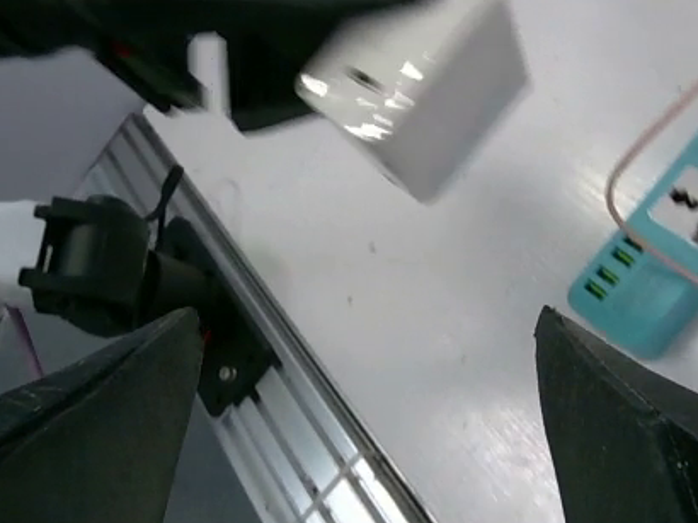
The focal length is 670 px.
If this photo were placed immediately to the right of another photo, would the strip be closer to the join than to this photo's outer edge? No.
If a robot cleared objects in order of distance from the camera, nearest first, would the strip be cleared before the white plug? No.
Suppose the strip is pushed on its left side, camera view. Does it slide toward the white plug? No.
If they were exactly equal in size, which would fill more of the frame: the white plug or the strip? The white plug.
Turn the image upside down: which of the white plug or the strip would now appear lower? The white plug.
